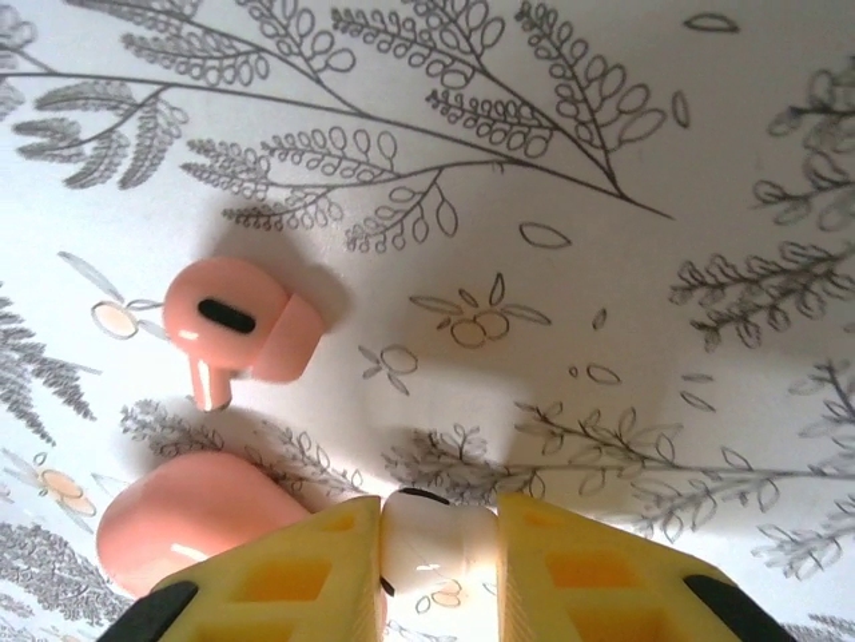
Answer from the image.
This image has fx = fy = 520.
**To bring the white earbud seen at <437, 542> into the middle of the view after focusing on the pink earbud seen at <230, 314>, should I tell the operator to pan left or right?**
right

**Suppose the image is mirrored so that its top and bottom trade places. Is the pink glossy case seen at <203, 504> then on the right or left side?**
left

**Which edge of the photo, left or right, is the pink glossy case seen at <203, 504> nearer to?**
left

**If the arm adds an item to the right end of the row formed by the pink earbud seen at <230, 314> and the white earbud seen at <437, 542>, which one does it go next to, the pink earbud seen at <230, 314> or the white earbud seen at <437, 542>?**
the white earbud

